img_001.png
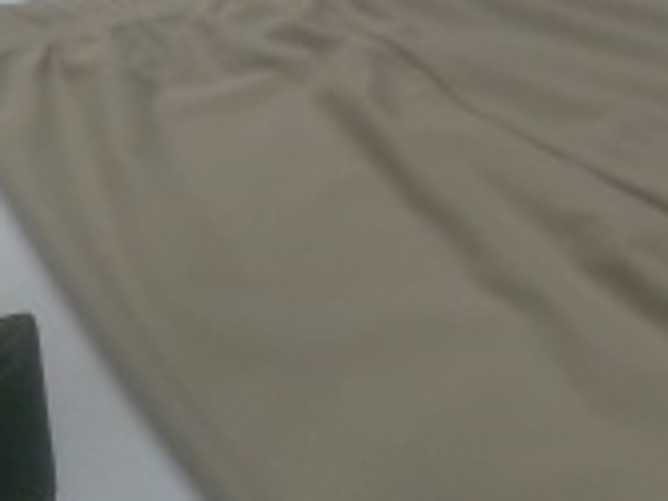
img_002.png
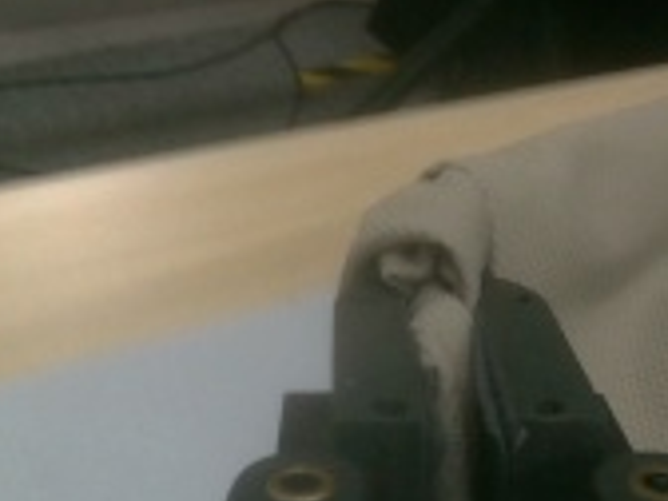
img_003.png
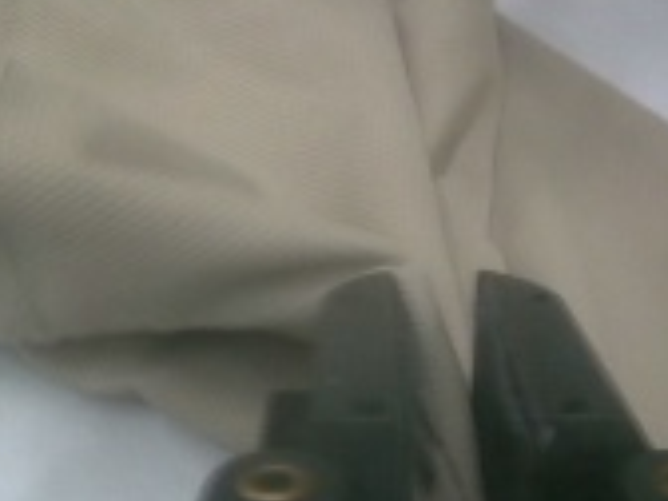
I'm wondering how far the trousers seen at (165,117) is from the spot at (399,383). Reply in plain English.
The actual distance between the spot at (399,383) and the trousers seen at (165,117) is close to 61 millimetres.
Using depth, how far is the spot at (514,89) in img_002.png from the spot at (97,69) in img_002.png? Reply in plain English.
Measured in 3D, the distance from the spot at (514,89) in img_002.png to the spot at (97,69) in img_002.png is 723 millimetres.
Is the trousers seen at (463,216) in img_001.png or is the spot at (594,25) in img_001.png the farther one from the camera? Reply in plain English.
Seen from the camera, of the trousers seen at (463,216) in img_001.png and the spot at (594,25) in img_001.png the further one is the spot at (594,25) in img_001.png.
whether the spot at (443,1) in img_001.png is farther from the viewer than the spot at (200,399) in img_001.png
yes
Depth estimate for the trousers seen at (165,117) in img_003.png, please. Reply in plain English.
Relative to the camera, the trousers seen at (165,117) in img_003.png sits at a depth of 125 millimetres.
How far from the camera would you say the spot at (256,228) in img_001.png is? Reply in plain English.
Along the camera's viewing axis, the spot at (256,228) in img_001.png is 226 millimetres out.
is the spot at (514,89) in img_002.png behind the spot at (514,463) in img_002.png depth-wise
yes
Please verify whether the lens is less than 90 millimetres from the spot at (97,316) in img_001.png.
no
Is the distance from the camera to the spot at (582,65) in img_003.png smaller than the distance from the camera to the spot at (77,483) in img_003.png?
no
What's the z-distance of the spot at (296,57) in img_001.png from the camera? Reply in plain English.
The picture puts the spot at (296,57) in img_001.png at a depth of 292 millimetres.
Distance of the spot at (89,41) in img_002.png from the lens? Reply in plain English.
Looking through the camera, the spot at (89,41) in img_002.png is about 1566 millimetres away.
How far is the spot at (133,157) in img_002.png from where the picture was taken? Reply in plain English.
By my estimate, the spot at (133,157) in img_002.png is 1367 millimetres from the camera.
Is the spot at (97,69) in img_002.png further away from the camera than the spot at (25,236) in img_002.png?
yes
